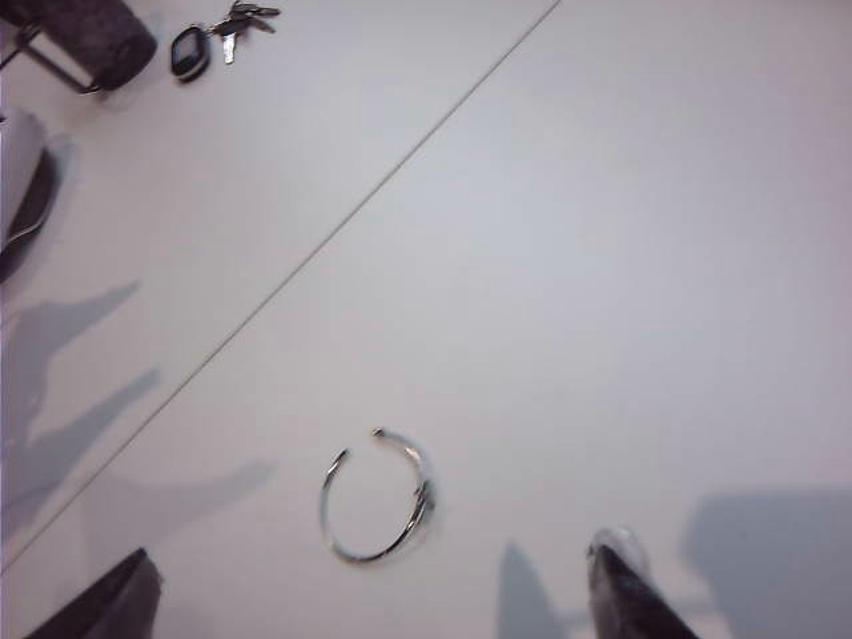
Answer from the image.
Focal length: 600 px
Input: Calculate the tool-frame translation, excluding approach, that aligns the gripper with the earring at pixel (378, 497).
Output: The gripper should go 1.8 cm left and 12.4 cm down.
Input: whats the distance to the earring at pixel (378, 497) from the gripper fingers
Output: Distance is 17.5 cm.
